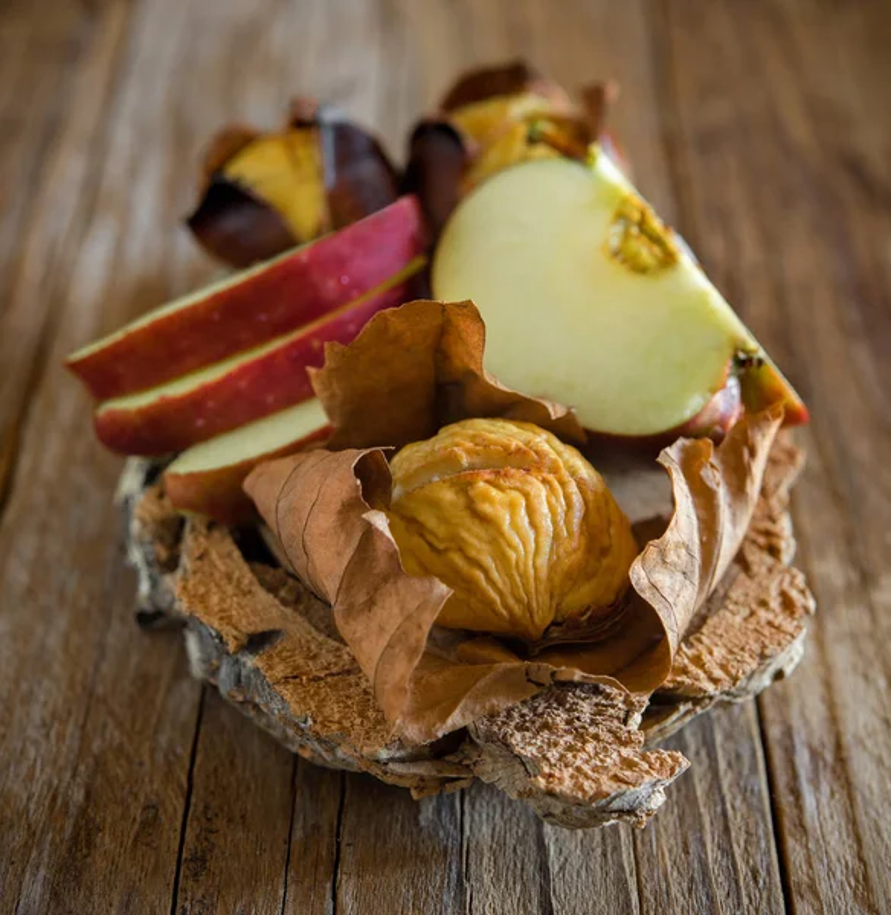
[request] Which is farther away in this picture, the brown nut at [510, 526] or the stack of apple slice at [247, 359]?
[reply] the stack of apple slice
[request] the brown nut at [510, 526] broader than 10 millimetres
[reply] yes
